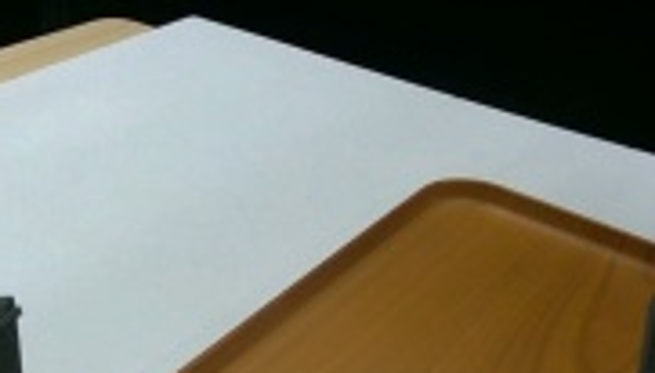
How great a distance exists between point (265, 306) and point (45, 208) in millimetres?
149

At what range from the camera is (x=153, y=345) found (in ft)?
1.05

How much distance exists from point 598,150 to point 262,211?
25.0 centimetres

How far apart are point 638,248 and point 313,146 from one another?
200mm

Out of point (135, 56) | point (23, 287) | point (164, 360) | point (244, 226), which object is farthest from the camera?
point (135, 56)

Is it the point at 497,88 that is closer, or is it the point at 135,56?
the point at 135,56

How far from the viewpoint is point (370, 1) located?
3.504ft

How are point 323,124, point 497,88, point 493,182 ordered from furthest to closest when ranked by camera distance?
point 497,88
point 323,124
point 493,182

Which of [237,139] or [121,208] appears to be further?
[237,139]

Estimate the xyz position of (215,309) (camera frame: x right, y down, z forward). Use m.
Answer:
(-0.051, 0.056, 0.348)

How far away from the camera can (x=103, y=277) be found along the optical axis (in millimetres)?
360

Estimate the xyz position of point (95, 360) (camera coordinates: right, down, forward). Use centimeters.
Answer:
(-9.5, 7.1, 31.0)

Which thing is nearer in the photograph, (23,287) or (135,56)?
(23,287)

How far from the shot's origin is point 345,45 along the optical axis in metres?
1.11

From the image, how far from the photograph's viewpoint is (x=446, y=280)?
380 mm

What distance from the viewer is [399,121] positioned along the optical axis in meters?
0.55

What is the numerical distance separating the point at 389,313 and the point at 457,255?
0.07 metres

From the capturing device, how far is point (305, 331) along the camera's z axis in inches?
13.16

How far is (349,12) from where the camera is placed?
109.4 centimetres

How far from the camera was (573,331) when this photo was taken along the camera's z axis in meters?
0.36

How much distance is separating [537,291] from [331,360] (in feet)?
0.39

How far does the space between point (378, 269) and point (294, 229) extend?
0.184 feet

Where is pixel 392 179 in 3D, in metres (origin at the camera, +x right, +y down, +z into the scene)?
(0.038, -0.003, 0.476)
